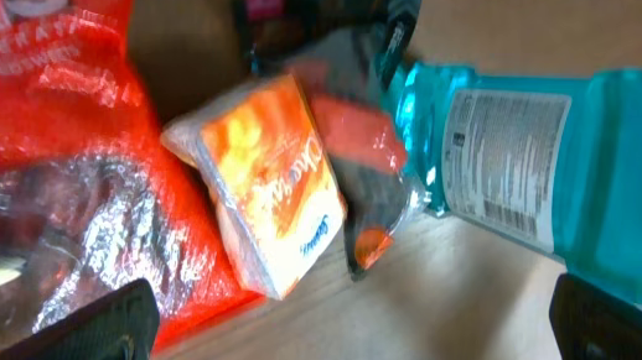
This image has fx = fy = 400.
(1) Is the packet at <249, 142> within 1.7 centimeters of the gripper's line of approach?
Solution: No.
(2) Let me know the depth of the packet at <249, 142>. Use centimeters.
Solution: 14.0
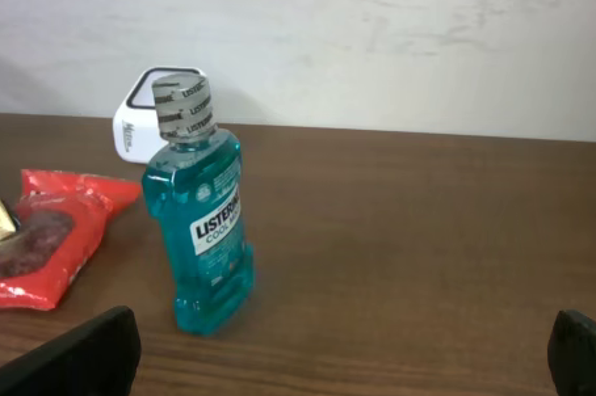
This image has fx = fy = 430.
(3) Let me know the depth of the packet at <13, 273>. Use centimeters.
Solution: 30.8
